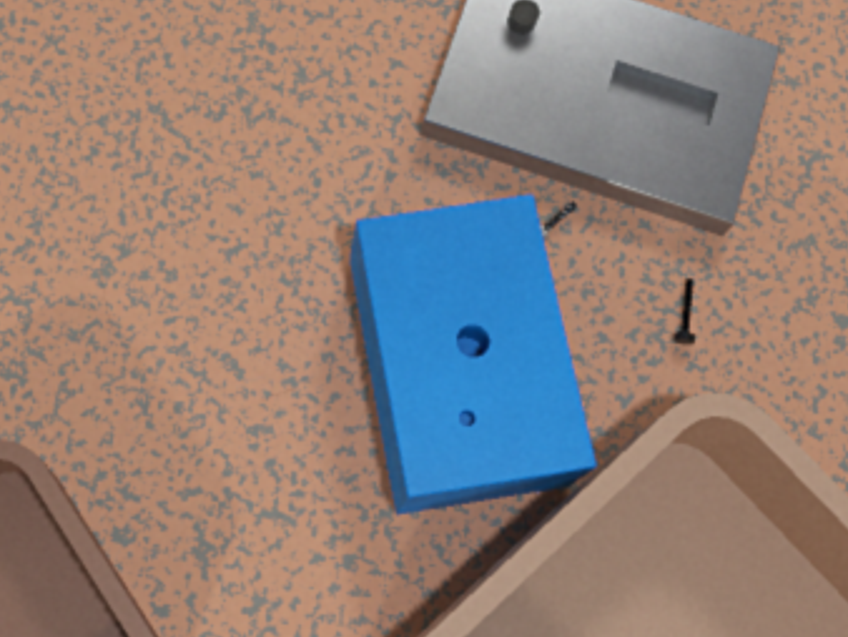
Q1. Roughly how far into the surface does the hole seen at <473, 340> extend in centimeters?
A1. 1.7

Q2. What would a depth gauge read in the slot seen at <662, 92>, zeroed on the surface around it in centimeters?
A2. 0.7

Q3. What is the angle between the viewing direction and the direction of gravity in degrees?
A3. 16

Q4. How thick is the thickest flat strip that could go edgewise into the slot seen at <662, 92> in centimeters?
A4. 1.4

